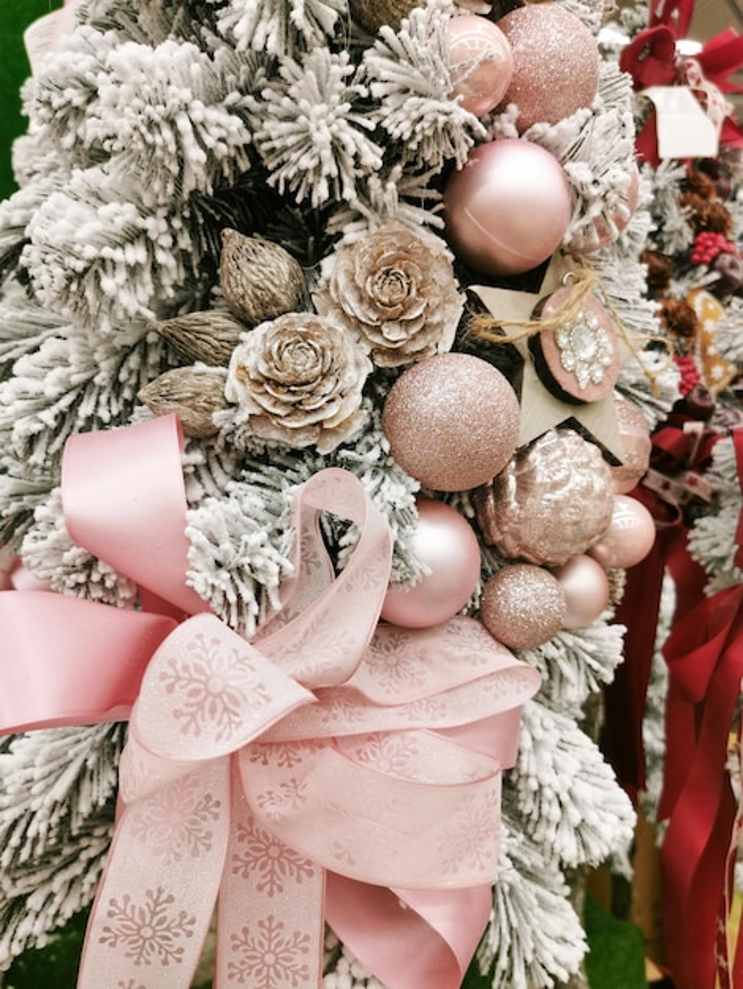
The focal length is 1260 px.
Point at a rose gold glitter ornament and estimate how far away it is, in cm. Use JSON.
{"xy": [451, 422], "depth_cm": 53.9}
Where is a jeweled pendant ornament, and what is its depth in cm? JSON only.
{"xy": [576, 348], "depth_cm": 59.4}
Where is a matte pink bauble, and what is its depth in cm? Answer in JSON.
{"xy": [506, 207], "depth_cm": 55.3}
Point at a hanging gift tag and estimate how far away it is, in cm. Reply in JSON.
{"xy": [682, 124], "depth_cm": 78.1}
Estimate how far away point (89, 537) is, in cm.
52.2
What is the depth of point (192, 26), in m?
0.56
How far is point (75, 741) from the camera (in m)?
0.57
